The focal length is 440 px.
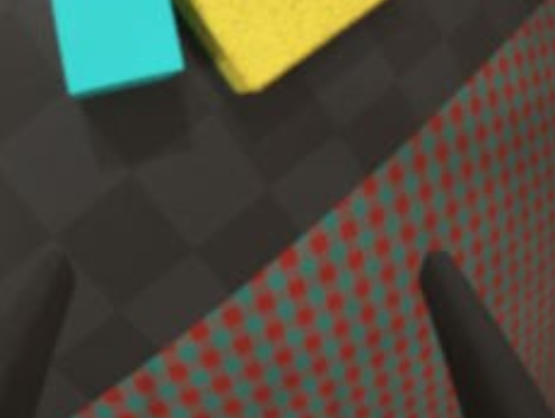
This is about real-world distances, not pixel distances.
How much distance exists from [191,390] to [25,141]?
0.144 metres

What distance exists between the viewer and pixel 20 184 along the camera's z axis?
0.163m

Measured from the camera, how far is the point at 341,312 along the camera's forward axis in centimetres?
23.5

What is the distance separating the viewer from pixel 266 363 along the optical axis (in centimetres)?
22.4

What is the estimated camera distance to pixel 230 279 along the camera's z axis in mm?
207

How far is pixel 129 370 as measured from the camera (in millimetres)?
197

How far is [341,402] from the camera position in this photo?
25.1cm

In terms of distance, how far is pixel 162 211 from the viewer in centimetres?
18.8

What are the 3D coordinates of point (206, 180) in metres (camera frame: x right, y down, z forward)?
(-0.031, -0.013, 0.193)

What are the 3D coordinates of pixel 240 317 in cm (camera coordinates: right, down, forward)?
(-1.8, 5.4, 21.3)

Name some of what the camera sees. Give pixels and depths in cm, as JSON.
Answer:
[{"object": "block", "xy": [117, 27], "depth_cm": 13.0}]

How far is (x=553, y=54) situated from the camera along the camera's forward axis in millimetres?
271
